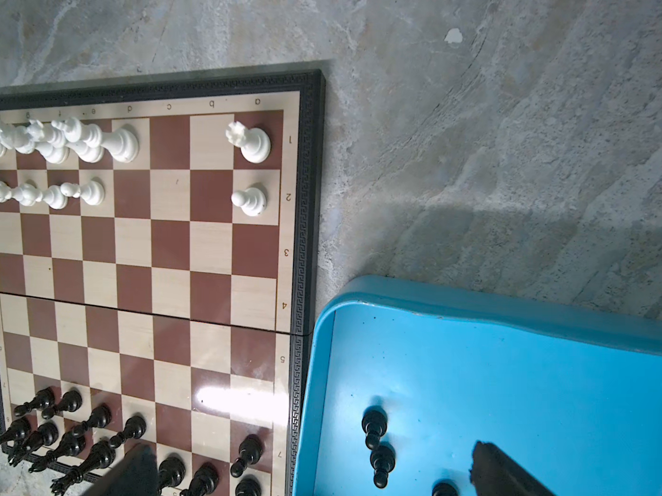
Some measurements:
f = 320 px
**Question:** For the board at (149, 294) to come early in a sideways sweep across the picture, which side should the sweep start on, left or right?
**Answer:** left

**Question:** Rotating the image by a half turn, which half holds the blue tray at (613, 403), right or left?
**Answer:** left

